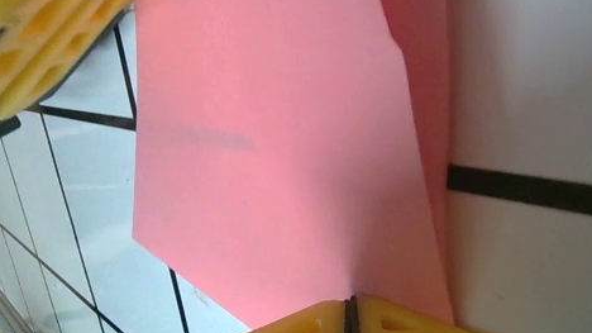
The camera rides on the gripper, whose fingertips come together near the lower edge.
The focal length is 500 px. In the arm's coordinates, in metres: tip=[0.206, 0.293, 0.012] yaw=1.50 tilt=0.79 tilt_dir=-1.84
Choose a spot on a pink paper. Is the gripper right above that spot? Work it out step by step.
Pink paper: at (282, 193)
Where the gripper would land: (364, 318)
Offset right in the picture: about -0.020 m
Offset up in the picture: about 0.022 m
Picture right, in the arm's axes = (cos(yaw), sin(yaw)) = (cos(1.50), sin(1.50)) = (0.071, 0.997)
Picture up, in the arm's axes = (-sin(yaw), cos(yaw)) = (-0.997, 0.071)
Move = offset right * picture right + offset up * picture up = -0.020 * (0.071, 0.997) + 0.022 * (-0.997, 0.071) = (-0.023, -0.018) m
New position = tip + move = (0.206, 0.293) + (-0.023, -0.018) = (0.183, 0.275) m
Distance to move = sqrt((-0.023)^2 + (-0.018)^2) = 0.029 m
Lined up (within 0.02 m)? 0.029 >= 0.02, so no
